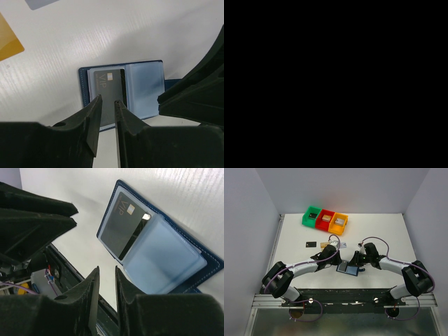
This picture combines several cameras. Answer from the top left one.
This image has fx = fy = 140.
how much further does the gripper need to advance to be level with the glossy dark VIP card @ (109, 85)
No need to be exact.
Close to 5cm.
